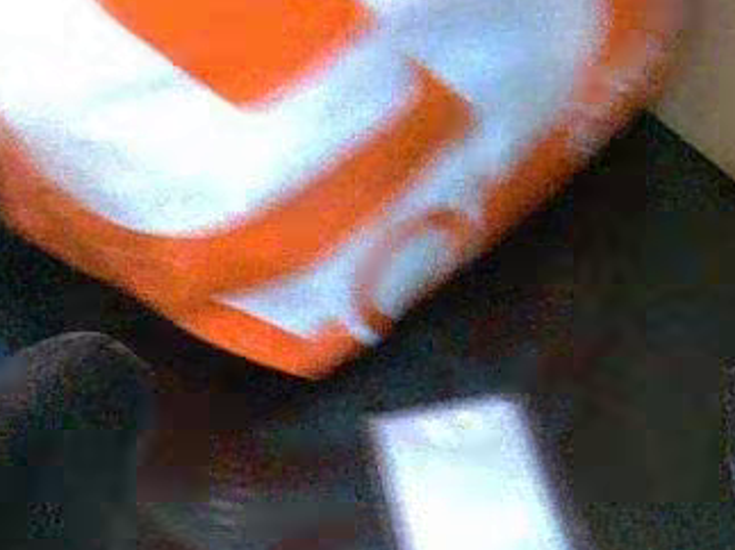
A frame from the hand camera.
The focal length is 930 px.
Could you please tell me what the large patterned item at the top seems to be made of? It seems to be made of a soft, flexible material, perhaps plastic film or fabric.
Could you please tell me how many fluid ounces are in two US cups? There are 16 US fluid ounces in two US cups.
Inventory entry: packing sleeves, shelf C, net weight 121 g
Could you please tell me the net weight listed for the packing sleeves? 121 g
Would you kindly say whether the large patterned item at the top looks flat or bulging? Bulging and rounded
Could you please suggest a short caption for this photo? Orange-and-white item on a dark surface
How far would I have to move to get from the spot at column 469, row 280 to the white tag at column 479, row 517 in a straight line? Use a full sentence. The straight-line distance between the spot at column 469, row 280 and the white tag at column 479, row 517 is 0.117 meters.
The spot at column 469, row 280 and the white tag at column 479, row 517: which one is nearer to the camera? Use a full sentence. The spot at column 469, row 280 and the white tag at column 479, row 517 differ in depth, and the closer of them is the white tag at column 479, row 517.
